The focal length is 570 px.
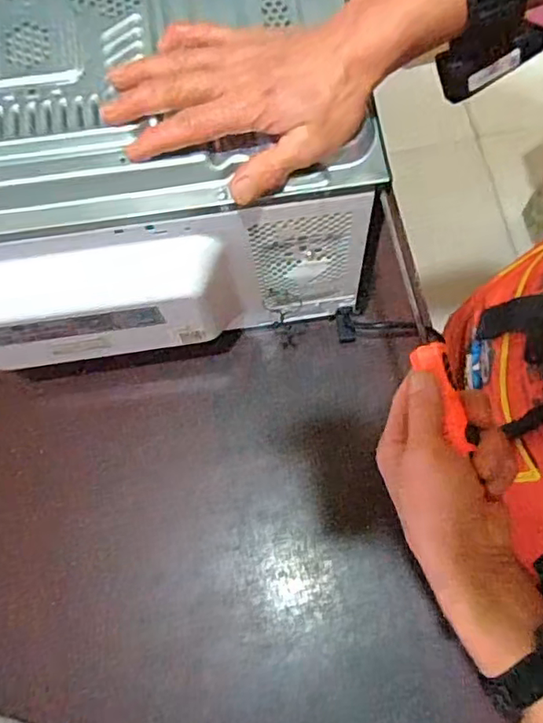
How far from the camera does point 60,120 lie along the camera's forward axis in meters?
0.443

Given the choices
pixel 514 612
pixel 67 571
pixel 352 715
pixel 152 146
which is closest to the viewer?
pixel 514 612

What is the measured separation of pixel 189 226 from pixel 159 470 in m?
0.270

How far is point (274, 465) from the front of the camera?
59.3 cm

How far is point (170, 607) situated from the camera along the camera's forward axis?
0.562 meters

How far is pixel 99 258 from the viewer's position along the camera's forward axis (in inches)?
18.15

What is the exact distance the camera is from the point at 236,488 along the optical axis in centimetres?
59.0

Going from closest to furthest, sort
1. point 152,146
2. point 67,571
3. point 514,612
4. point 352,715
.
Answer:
point 514,612
point 152,146
point 352,715
point 67,571

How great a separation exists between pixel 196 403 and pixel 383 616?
29.4 centimetres

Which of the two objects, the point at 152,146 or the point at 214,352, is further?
the point at 214,352

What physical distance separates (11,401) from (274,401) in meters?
0.283

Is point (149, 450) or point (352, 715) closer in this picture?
point (352, 715)

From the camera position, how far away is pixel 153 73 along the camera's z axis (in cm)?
42.3

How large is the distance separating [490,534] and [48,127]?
0.407 m

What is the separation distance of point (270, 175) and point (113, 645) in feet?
1.523

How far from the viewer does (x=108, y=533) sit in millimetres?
585

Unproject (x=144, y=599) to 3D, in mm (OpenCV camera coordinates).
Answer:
(-124, 245, 569)

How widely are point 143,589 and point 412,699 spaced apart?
0.288 meters

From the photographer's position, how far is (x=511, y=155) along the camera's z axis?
4.974ft

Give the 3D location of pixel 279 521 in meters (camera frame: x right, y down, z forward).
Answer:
(0.012, 0.171, 0.577)

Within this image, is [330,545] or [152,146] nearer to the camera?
[152,146]

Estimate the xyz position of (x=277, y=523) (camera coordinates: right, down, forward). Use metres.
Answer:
(0.010, 0.173, 0.577)

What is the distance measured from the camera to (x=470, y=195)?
1.526m
